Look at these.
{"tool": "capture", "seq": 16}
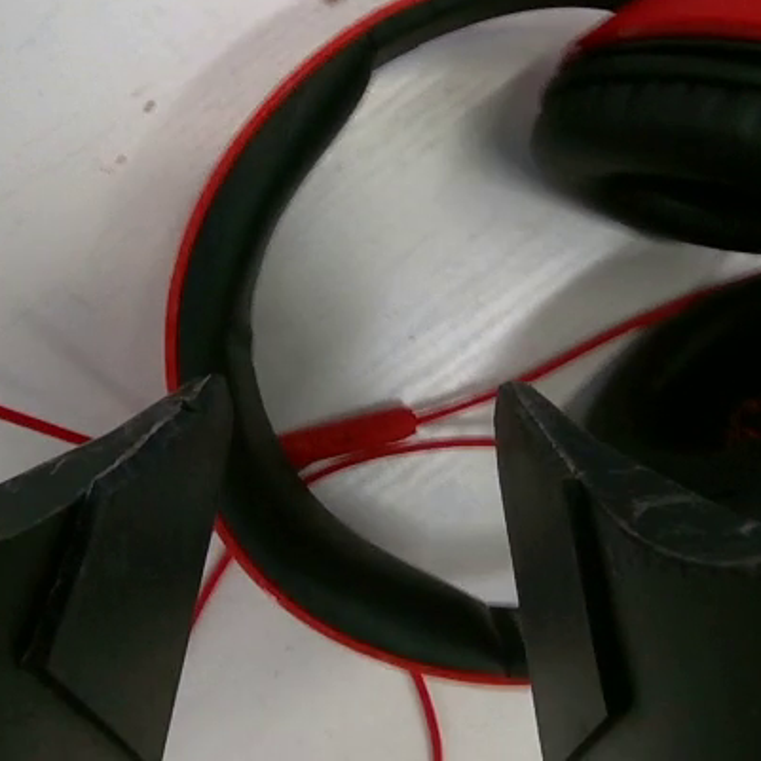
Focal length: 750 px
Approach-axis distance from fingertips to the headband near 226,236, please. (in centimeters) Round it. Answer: 3
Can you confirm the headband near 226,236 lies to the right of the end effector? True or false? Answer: False.
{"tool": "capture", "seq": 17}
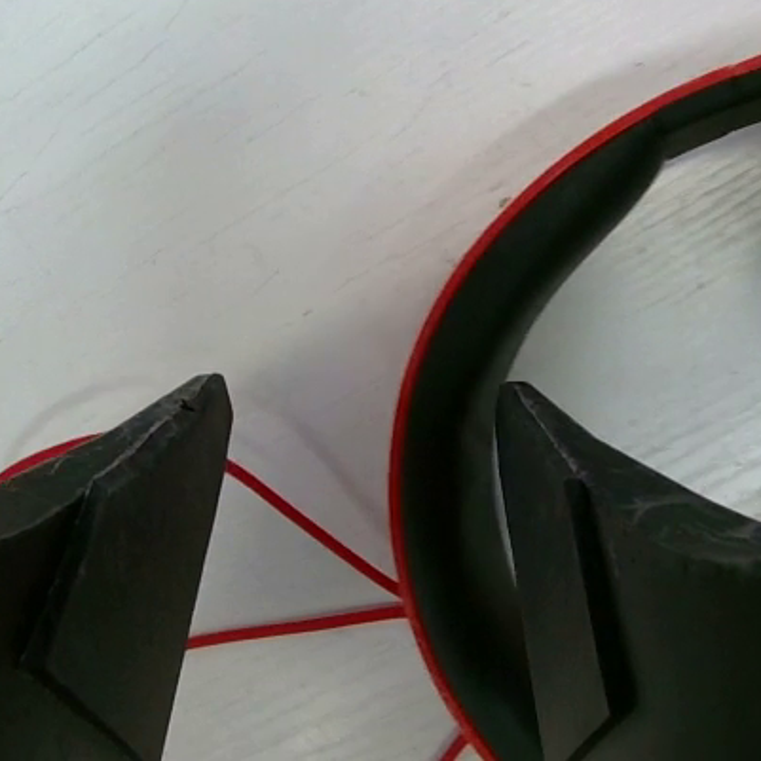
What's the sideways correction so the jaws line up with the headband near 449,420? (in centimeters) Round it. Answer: right by 2
